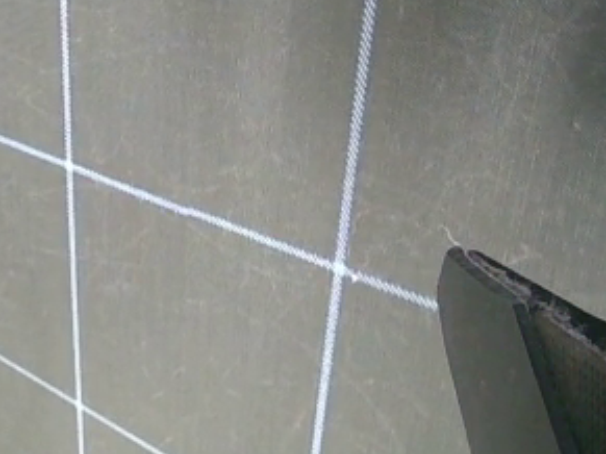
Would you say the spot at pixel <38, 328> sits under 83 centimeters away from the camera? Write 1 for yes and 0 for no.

1

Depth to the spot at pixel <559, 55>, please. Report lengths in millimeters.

183 millimeters

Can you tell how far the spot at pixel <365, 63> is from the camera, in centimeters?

20.8 centimeters

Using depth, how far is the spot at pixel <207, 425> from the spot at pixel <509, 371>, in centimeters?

19.1 centimeters

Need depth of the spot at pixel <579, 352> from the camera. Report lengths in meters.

0.102 meters

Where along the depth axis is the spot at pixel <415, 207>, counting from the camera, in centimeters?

21.7 centimeters

